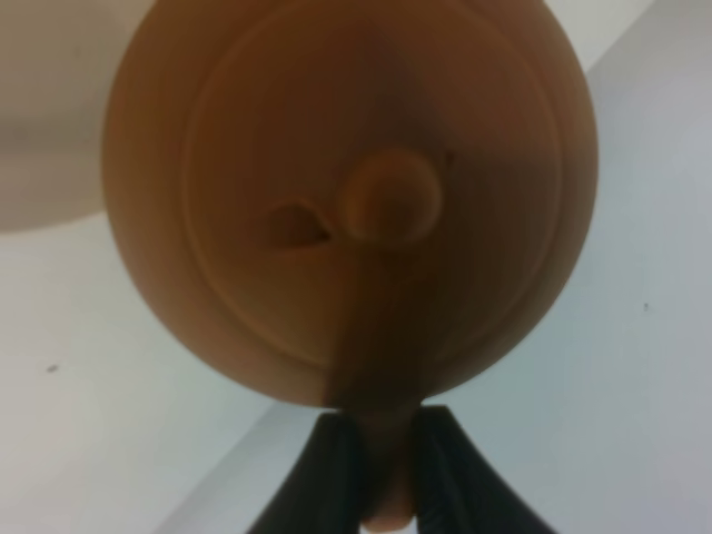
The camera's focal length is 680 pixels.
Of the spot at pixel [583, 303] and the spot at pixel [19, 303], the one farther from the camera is the spot at pixel [583, 303].
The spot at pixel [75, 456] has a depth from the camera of 37.4cm.
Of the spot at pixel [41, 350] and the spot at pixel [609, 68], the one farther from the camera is the spot at pixel [609, 68].
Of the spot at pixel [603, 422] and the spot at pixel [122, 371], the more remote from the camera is the spot at pixel [603, 422].
